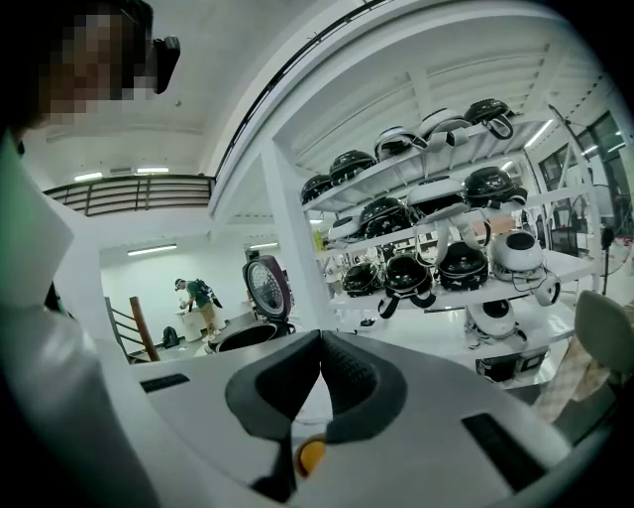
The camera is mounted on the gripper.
Can you tell if the cooker near (248, 334) is closer to the camera than the point at (428, 230)? Yes.
Can you tell if the point at (430, 177) is closer to the camera than the point at (400, 129)? No.
Can you tell if the point at (225, 255) is closer to the camera than the point at (253, 167)? No.
Can you tell if the point at (409, 242) is closer to the camera than the point at (254, 178)? No.
